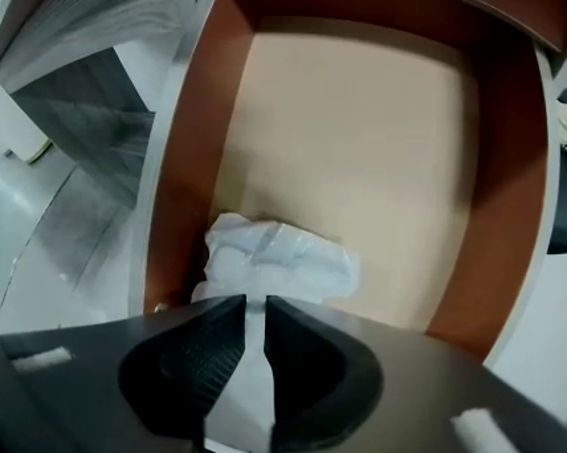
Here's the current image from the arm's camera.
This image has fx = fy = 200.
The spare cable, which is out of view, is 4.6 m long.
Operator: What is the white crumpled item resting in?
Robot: It is resting in an open drawer with a pale base and reddish-brown sides.
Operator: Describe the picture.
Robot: A gripper with two black fingers is held over an open drawer containing a crumpled white item.
Operator: What's the depth to the drawer at pixel (x=184, y=146) in millimetres? Format: JSON
Robot: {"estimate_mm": 87}
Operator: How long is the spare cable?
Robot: 4.6 m
Operator: Tell me how far into the scene the spot at (x=166, y=248) sits, measured from the camera. (in millimetres) Format: JSON
Robot: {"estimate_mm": 96}
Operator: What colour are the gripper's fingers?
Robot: Black
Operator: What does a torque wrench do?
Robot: It tightens a bolt or nut to a chosen torque.
